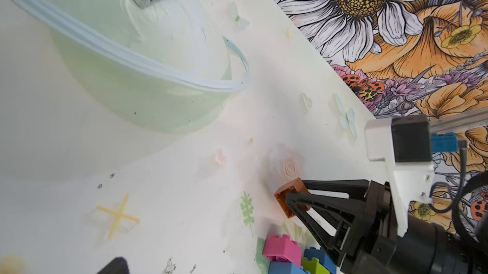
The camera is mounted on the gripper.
Along the gripper's pointing direction, the small pink plastic brick located at column 282, row 250 lies ahead of the fingertips by 118 mm.
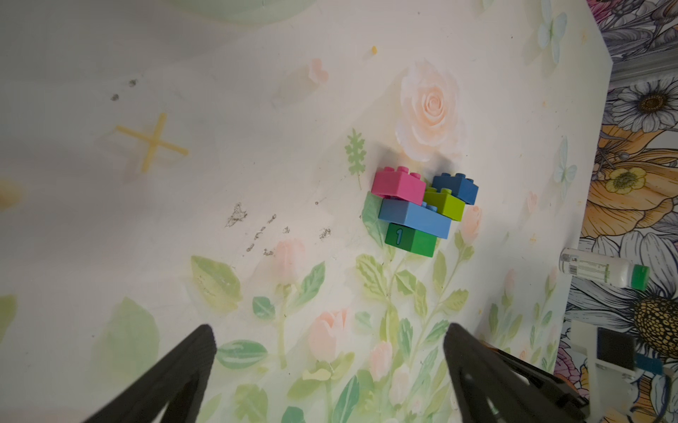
Along the gripper's pointing direction, the pink brick located at column 396, row 184 lies ahead of the fingertips by 116 mm.
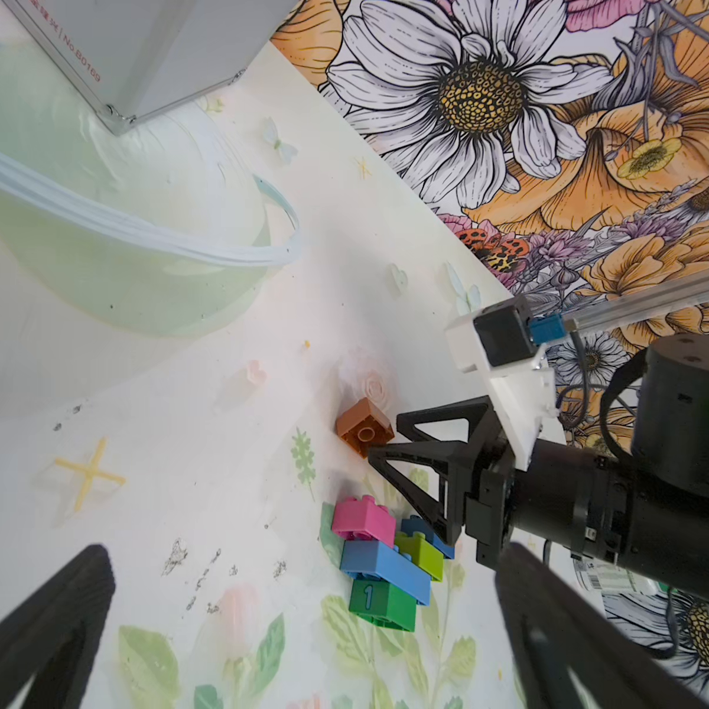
Along the gripper's pointing direction, the small pink plastic brick located at column 361, row 520 lies ahead of the fingertips by 127 mm.
